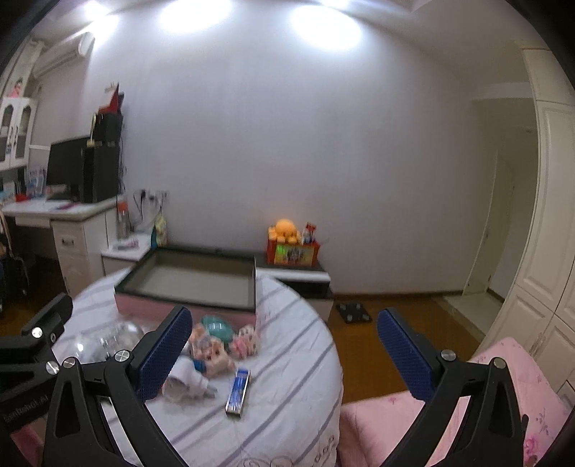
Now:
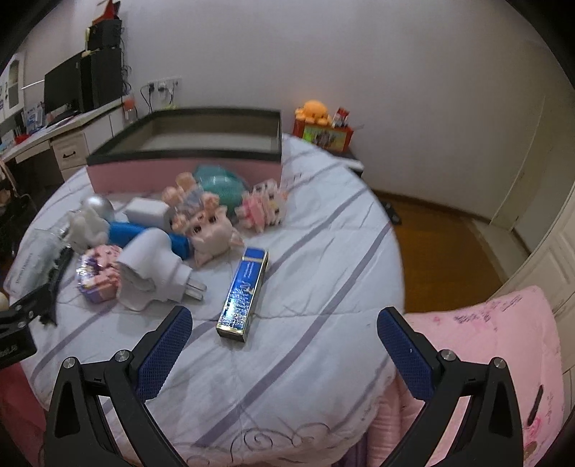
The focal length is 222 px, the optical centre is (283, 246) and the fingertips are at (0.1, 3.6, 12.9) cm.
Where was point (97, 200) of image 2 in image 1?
[134, 328]
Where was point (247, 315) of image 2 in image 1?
[241, 404]
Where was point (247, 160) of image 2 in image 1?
[233, 311]
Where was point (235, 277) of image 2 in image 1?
[233, 385]
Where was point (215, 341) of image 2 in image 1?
[224, 417]
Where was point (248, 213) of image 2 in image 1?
[237, 347]
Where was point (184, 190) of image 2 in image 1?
[199, 335]
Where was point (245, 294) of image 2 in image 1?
[239, 394]
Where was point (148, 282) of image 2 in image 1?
[185, 386]
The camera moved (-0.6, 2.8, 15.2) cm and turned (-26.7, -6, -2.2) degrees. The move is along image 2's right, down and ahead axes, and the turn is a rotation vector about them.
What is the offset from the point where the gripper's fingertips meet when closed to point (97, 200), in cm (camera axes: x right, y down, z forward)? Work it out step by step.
Same point in image 1: (134, 328)
Lens distortion: too large to triangulate
Depth by eye ≈ 16.5 cm
Right of the camera ≈ -19.0 cm
Down from the camera ≈ -4.7 cm
Offset = (right, down, depth) − fingertips = (-19.0, -4.7, 16.5) − (0.1, 3.6, 12.9) = (-19.1, -8.3, 3.6) cm
Between the fingers? no
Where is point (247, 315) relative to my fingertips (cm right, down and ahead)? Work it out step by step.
Same point in image 1: (241, 404)
Lens distortion: too large to triangulate
Depth by eye ≈ 14.7 cm
Right of the camera ≈ -2.5 cm
Down from the camera ≈ 4.8 cm
Offset = (right, down, depth) − fingertips = (-2.5, 4.8, 14.7) − (0.1, 3.6, 12.9) = (-2.6, 1.2, 1.8) cm
Between the fingers? maybe
